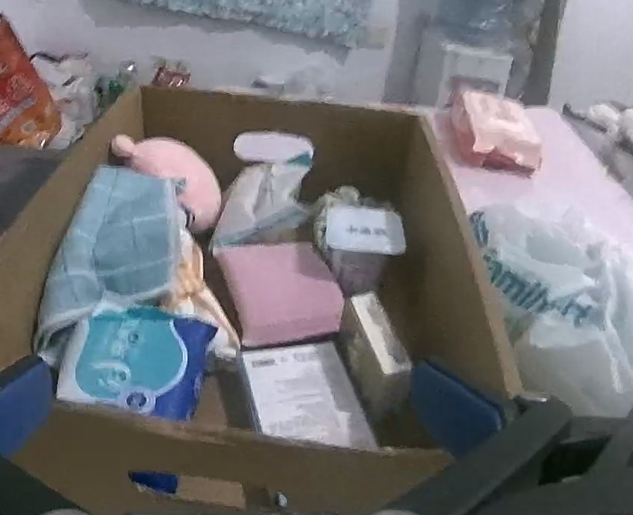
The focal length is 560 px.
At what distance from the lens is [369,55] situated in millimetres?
1953

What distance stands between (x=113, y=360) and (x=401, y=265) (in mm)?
258

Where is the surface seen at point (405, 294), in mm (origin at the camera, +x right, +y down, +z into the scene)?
(72, 29, 446)

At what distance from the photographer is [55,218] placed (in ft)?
1.16

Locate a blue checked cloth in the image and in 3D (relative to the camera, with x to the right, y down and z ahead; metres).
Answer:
(123, 238), at (-0.129, -0.013, 0.359)

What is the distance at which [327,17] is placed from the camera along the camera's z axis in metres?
1.85

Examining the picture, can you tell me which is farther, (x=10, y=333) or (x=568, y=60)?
(x=568, y=60)

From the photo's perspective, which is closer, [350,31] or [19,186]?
[19,186]

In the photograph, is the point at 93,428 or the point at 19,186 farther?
the point at 19,186

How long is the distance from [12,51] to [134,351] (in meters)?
1.39

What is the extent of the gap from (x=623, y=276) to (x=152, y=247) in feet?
1.05

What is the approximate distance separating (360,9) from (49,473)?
6.191ft

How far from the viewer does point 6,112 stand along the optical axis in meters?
1.36

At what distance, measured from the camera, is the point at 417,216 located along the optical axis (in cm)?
46.6

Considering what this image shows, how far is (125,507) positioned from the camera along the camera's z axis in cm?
27.1

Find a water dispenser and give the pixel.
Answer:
(479, 20)

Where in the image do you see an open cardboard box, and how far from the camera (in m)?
(452, 200), 0.394 m

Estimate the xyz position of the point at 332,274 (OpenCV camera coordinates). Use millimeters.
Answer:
(13, 14, 443)

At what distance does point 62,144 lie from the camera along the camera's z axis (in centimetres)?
156.8

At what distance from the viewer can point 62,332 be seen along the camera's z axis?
33.1 cm

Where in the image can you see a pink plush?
(179,178)

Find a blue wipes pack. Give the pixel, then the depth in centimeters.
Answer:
[138,361], 31.5 centimeters
